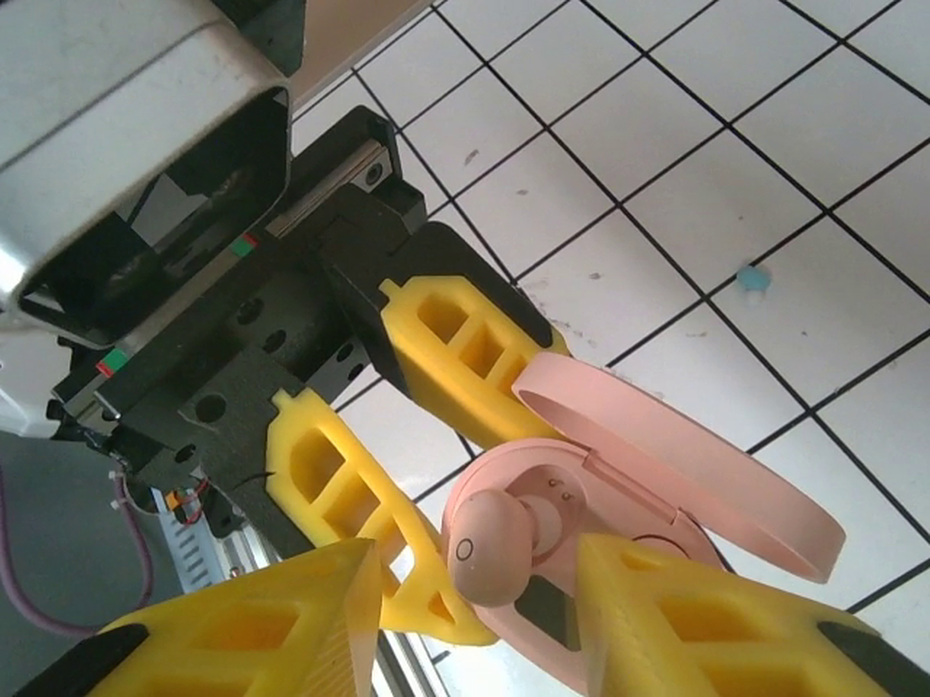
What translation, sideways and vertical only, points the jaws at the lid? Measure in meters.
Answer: Right 0.033 meters, up 0.019 meters
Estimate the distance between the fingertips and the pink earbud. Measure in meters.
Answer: Around 0.011 meters
